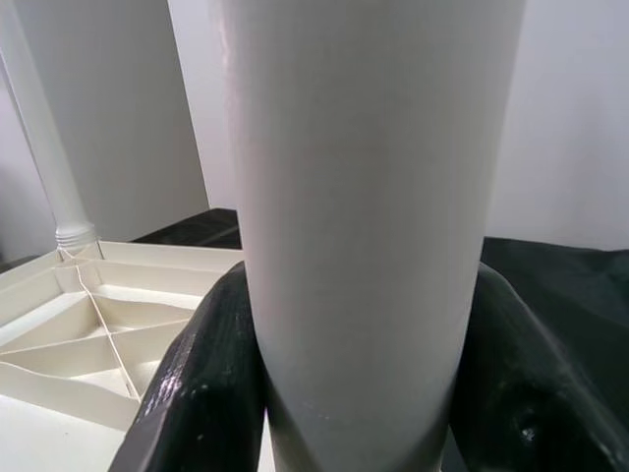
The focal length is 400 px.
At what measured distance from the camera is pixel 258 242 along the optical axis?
0.186 feet

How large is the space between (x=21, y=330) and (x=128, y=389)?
0.501 ft

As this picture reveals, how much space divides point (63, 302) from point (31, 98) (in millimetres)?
237

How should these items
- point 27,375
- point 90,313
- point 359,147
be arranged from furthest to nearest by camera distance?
point 90,313
point 27,375
point 359,147

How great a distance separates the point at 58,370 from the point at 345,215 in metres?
0.337

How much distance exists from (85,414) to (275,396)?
0.255m

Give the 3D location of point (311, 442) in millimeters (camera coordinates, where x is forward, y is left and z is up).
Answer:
(62, 1, -34)

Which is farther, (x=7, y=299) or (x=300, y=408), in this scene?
(x=7, y=299)

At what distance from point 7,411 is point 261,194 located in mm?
317

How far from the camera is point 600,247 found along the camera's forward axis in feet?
1.503

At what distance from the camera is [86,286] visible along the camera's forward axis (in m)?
0.435

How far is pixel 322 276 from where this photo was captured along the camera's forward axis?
0.053 meters

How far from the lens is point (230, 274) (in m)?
0.075

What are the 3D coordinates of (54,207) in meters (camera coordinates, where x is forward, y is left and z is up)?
(0.465, 0.306, 0.026)

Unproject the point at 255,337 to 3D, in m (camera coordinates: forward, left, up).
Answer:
(0.064, 0.010, -0.017)

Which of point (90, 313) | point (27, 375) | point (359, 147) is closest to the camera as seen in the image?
point (359, 147)

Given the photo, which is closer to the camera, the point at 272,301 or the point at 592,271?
the point at 272,301

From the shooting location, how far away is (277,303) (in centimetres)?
5.7

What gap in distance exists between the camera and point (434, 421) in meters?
0.063

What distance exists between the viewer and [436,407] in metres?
0.062

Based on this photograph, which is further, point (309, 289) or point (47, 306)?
point (47, 306)

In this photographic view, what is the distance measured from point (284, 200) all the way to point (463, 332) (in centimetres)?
3.5

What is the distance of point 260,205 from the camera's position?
2.17 inches
